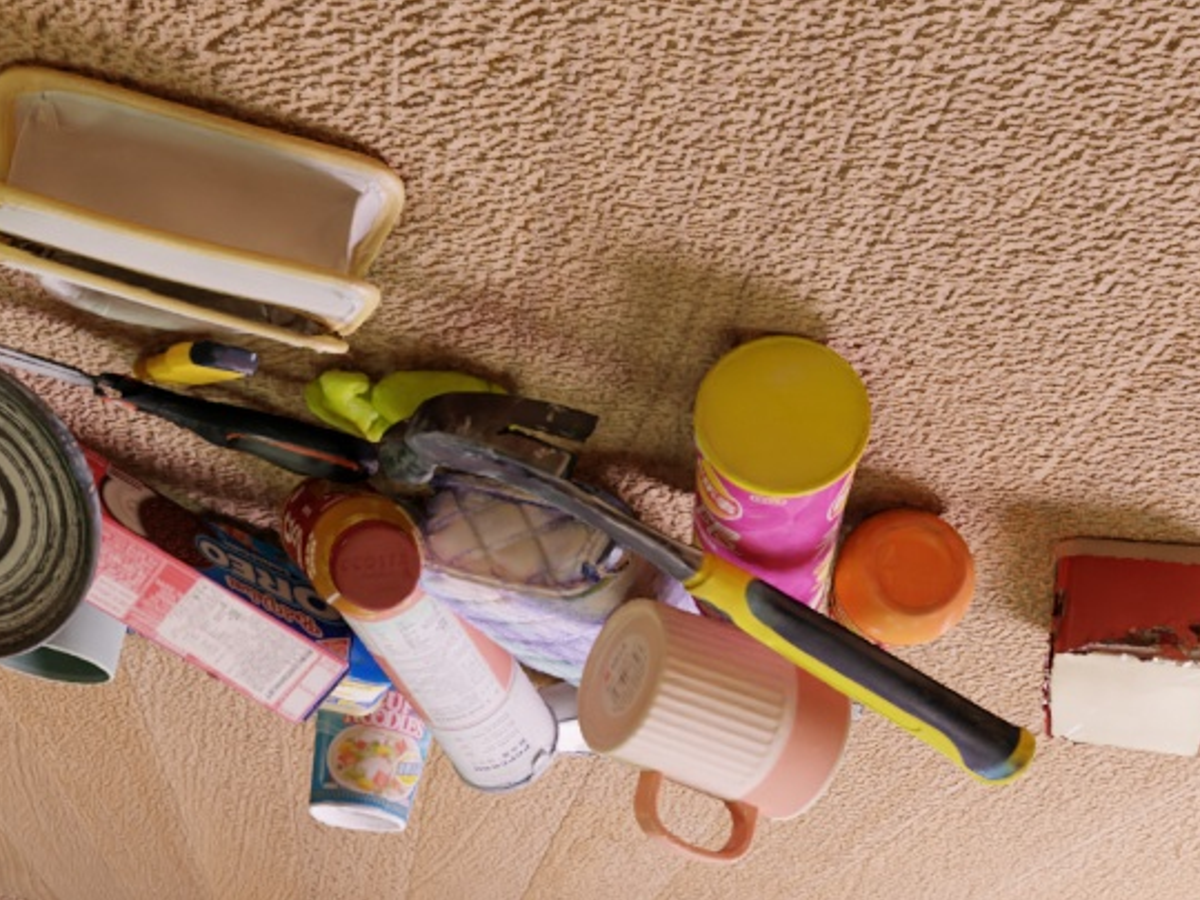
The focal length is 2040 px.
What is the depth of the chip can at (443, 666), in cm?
117.5
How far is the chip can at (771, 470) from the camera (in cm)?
93.0
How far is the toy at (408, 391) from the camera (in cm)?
95.8
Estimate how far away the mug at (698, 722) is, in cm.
97.7
